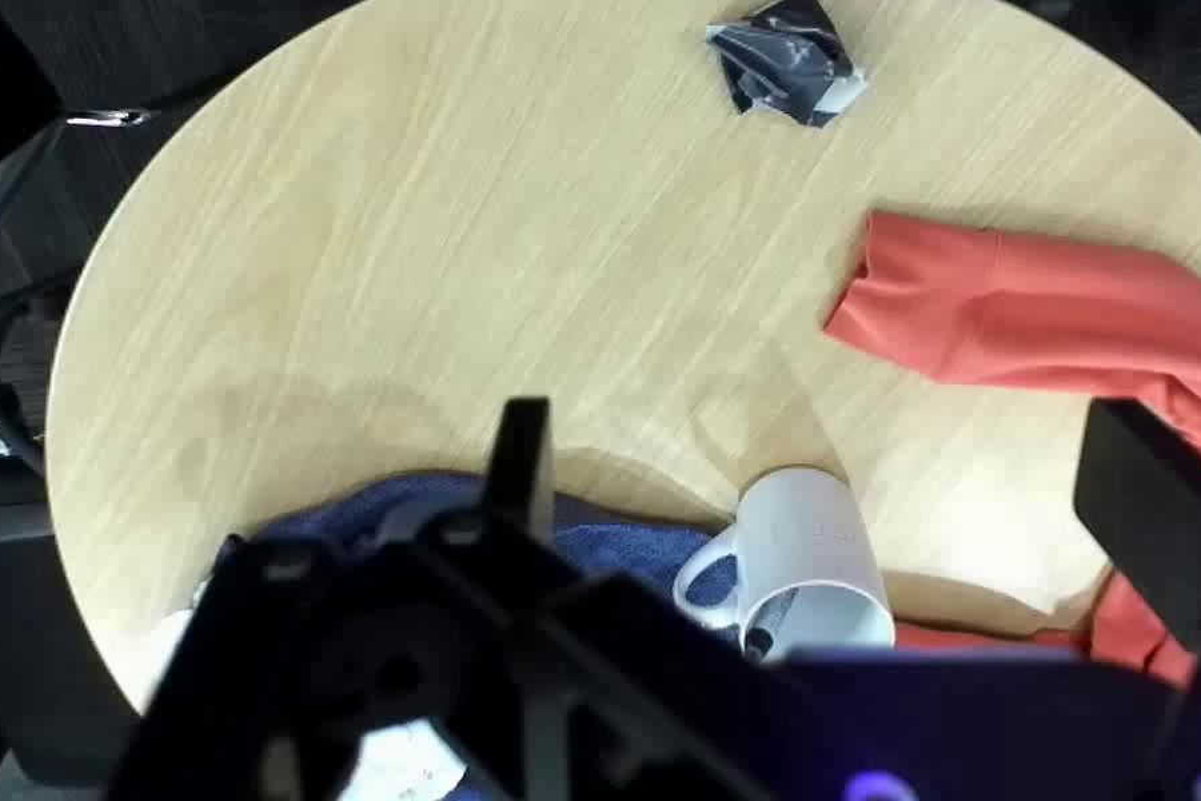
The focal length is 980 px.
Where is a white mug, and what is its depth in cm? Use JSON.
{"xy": [795, 538], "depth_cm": 59.2}
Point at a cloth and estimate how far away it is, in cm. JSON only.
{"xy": [990, 309], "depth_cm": 58.9}
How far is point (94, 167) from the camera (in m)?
1.387
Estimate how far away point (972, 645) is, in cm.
69.5
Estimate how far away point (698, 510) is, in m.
0.685
